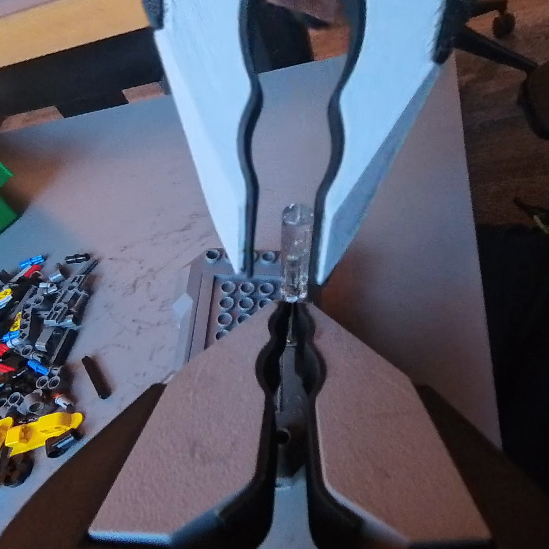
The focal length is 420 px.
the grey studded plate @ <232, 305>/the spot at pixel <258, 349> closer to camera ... The spot at pixel <258, 349>.
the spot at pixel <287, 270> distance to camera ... 12.8 centimetres.
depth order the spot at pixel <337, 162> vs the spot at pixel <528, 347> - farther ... The spot at pixel <528, 347>.
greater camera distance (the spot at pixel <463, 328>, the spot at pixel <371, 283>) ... The spot at pixel <371, 283>.
